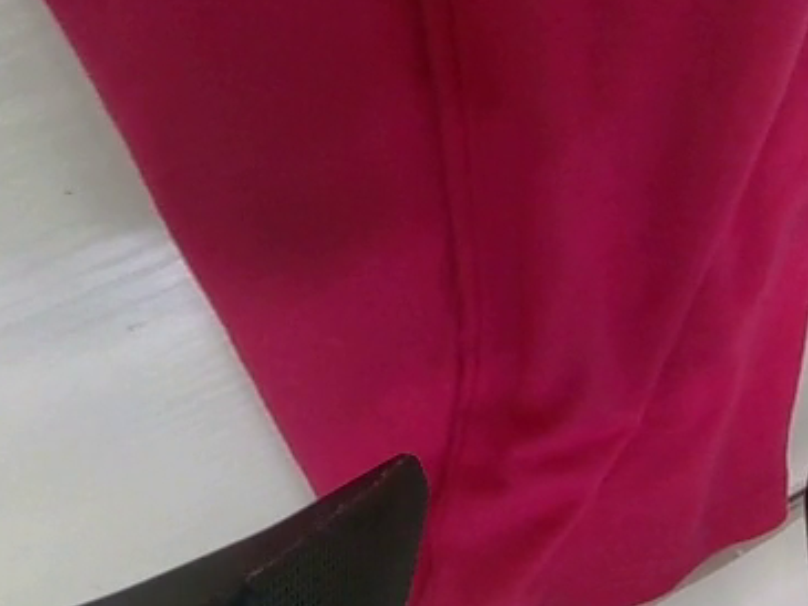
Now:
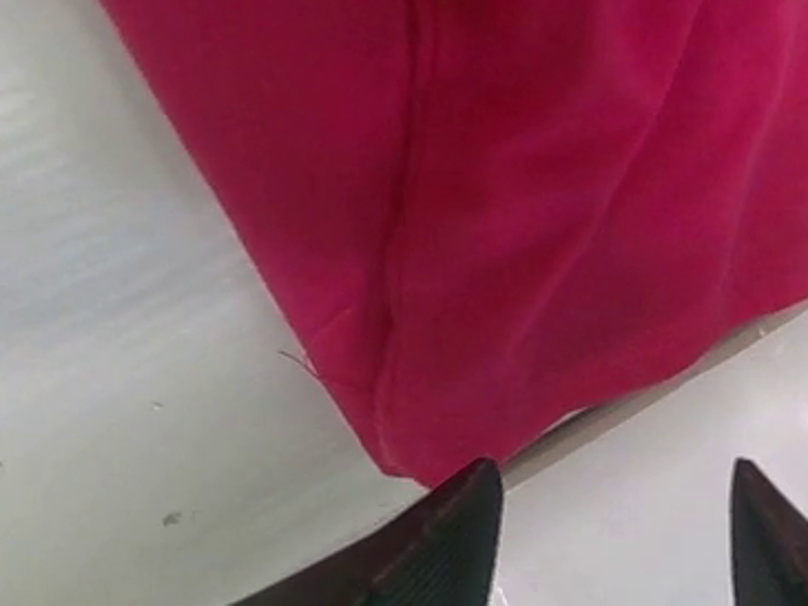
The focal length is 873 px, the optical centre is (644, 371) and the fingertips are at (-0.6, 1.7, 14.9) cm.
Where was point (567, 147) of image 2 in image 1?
[568, 449]
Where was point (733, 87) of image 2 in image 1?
[700, 394]
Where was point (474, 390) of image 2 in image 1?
out of view
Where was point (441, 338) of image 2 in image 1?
[469, 581]
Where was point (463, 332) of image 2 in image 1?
[486, 577]
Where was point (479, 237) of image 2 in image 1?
[500, 512]
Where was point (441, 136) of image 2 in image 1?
[475, 440]
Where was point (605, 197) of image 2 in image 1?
[596, 483]
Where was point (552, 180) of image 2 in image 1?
[556, 473]
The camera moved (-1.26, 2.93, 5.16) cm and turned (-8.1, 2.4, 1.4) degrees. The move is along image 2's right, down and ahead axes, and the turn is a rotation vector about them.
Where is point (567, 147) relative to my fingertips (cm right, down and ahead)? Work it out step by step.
In image 1: (568, 449)
Lens distortion: small
Without the rotation = (568, 449) rotated by (8.1, -2.4, -1.4) degrees = (532, 328)
Disparity in y = 328 - 147 = 181 px
Pixels from centre = 328 - 371 = -43 px
Depth = (focal length * move down - pixels from centre * move ahead) / disparity = (873 * 2.93 - (-43) * 5.16) / 181 = (2557.89 - (-221.88)) / 181 = 2779.77 / 181 = 15.4 cm
Right of the camera = (x - centre x) * depth / focal length = (567 - 644) * 15.4 / 873 = -1.4 cm
Down from the camera = (y - centre y) * depth / focal length = (147 - 371) * 15.4 / 873 = -4.0 cm
From the fingertips = (right, down, depth) - fingertips = (-1.4, -4.0, 15.4) - (-0.6, 1.7, 14.9) = (-0.8, -5.7, 0.5) cm
Would the fingertips close on that exact spot? no
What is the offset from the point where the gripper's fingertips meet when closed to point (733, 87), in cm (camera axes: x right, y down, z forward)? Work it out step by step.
In image 1: (700, 394)
Lens distortion: small
Without the rotation = (700, 394) rotated by (8.1, -2.4, -1.4) degrees = (663, 269)
Disparity in y = 269 - 87 = 182 px
Pixels from centre = 269 - 371 = -102 px
Depth = (focal length * move down - pixels from centre * move ahead) / disparity = (873 * 2.93 - (-102) * 5.16) / 182 = (2557.89 - (-526.32)) / 182 = 3084.21 / 182 = 16.9 cm
Right of the camera = (x - centre x) * depth / focal length = (733 - 644) * 16.9 / 873 = 1.7 cm
Down from the camera = (y - centre y) * depth / focal length = (87 - 371) * 16.9 / 873 = -5.5 cm
From the fingertips = (right, down, depth) - fingertips = (1.7, -5.5, 16.9) - (-0.6, 1.7, 14.9) = (2.3, -7.2, 2.0) cm
Would the fingertips close on that exact spot? no
